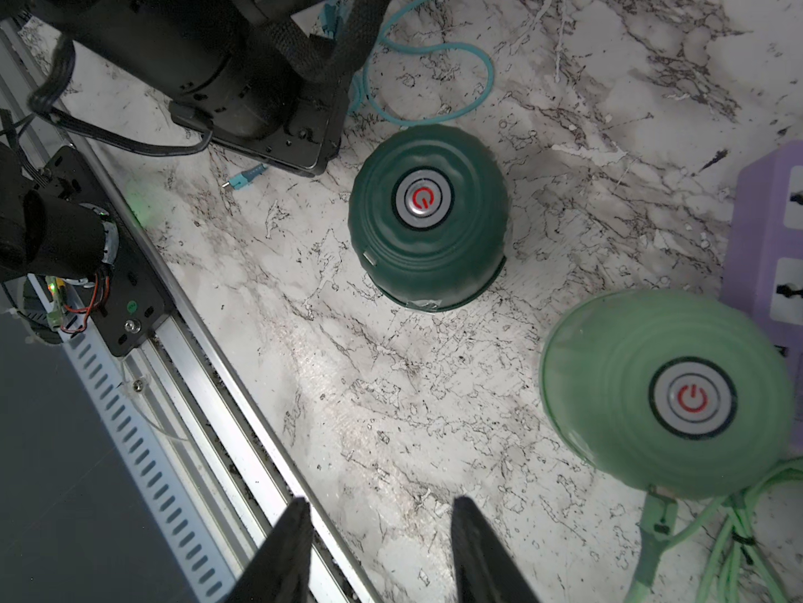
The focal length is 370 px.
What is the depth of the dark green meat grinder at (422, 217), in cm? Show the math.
Physical span ≈ 7.4 cm
Edge pixels: (349, 211), (506, 224)
Apparent span = √((506 - 349)² + (224 - 211)²) = 158 px
Depth = focal length · physical span / apparent span = 370 · 7.4 / 158 = 17.3 cm
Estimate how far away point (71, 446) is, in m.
0.35
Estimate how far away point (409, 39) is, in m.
0.30
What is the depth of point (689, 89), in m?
0.25
